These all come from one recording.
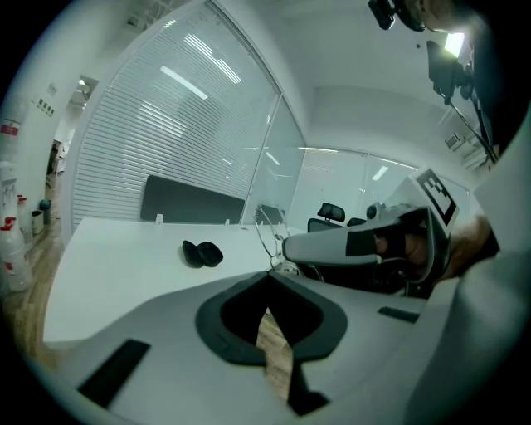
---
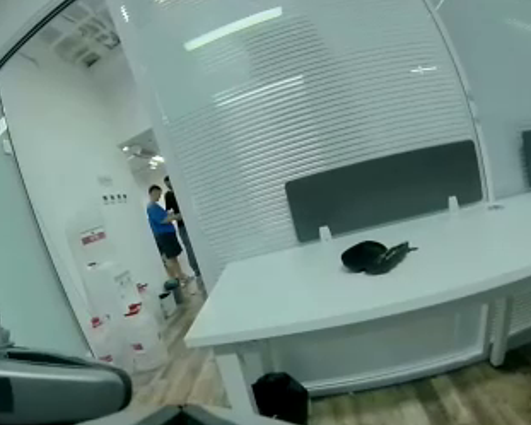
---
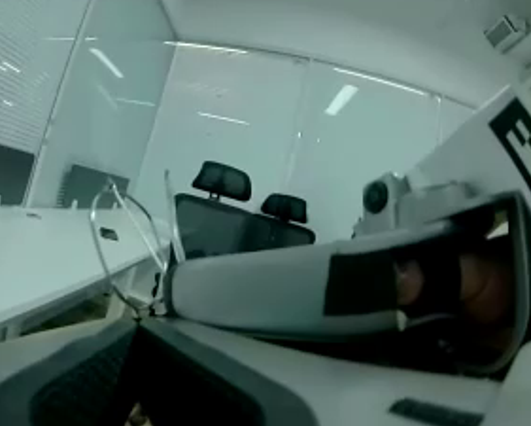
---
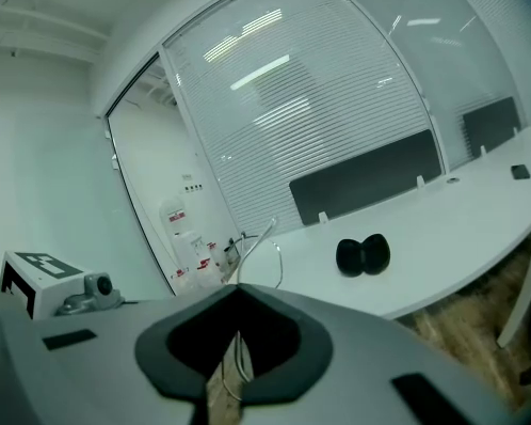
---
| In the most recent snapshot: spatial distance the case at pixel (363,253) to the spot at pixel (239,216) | 638 millimeters. |
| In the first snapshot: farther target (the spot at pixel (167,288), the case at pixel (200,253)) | The case at pixel (200,253). |
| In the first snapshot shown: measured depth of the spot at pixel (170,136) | 507 millimeters. |
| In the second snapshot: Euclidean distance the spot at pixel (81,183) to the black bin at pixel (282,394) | 2210 millimeters. |
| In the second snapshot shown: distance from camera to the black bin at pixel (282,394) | 817 millimeters. |
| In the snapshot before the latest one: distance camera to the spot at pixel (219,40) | 2129 millimeters. |
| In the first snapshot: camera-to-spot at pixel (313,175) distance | 2079 millimeters. |
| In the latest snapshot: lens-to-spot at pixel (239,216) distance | 886 millimeters. |
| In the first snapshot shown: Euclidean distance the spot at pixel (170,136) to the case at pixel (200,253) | 621 millimeters. |
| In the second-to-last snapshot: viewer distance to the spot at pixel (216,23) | 2126 millimeters. |
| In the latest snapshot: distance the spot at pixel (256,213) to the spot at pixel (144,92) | 2865 millimeters. |
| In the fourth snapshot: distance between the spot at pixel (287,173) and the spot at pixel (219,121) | 473 millimeters. |
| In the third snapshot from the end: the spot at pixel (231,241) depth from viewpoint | 1019 millimeters. |
